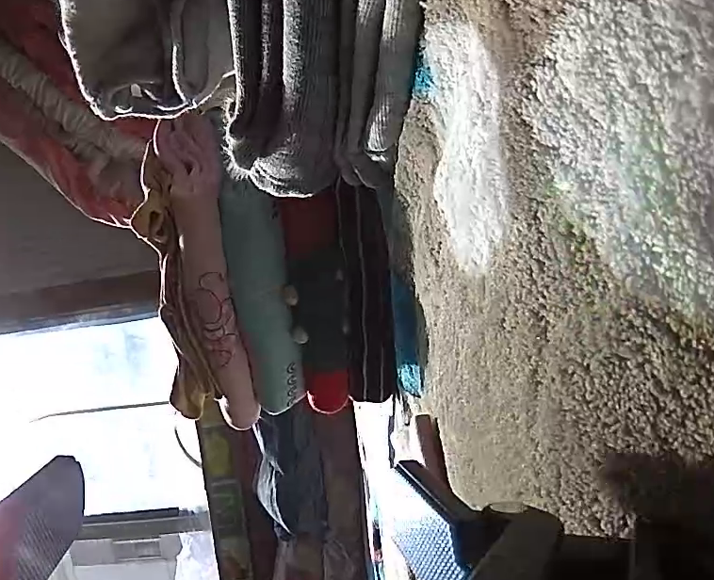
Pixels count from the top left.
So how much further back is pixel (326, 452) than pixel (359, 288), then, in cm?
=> ~102.4 cm
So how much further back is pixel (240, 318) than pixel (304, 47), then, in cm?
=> ~23.7 cm
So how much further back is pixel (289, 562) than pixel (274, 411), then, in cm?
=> ~110.4 cm
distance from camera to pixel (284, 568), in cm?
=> ~160.0 cm
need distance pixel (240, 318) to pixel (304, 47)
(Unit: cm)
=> ~25.9 cm
